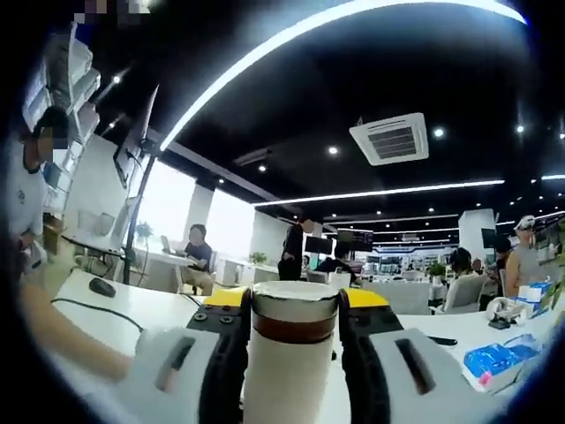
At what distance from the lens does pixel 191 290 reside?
81.58 inches

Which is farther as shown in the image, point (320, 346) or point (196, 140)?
point (196, 140)

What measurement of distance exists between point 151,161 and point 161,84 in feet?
7.38

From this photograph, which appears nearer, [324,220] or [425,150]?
[425,150]

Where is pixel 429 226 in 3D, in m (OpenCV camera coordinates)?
(4.438, 0.648, 4.850)

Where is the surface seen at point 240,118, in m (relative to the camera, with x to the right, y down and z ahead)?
(-0.810, -1.371, 2.615)

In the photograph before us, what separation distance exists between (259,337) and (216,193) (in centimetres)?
524.8

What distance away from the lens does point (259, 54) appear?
4.195ft

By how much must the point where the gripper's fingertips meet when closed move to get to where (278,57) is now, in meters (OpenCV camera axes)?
(-0.166, -1.707, 1.460)

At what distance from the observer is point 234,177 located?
14.506ft

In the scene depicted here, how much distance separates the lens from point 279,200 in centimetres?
526.9

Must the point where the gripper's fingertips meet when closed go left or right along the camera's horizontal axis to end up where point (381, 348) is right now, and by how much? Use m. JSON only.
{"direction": "right", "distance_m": 0.021}

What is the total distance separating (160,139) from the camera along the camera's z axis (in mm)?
2784

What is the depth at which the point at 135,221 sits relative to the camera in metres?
0.62

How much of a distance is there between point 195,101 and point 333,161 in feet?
8.25

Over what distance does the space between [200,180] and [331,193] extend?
11.235 feet

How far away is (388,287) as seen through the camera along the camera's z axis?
911mm

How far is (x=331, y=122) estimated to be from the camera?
8.059ft

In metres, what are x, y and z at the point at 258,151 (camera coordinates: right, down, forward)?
(-0.648, -1.043, 3.396)

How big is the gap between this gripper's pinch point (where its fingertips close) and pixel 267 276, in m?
3.73

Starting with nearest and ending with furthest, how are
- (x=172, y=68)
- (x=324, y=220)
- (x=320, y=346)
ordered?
1. (x=320, y=346)
2. (x=172, y=68)
3. (x=324, y=220)

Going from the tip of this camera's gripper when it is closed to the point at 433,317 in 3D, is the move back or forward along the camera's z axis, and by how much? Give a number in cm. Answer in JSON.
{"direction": "forward", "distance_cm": 43.1}

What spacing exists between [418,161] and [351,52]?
2.25m

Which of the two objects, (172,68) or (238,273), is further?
(238,273)

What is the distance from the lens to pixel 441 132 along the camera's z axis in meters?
1.95

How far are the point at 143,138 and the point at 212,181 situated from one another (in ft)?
14.16

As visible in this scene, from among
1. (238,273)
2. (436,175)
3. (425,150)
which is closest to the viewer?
(425,150)
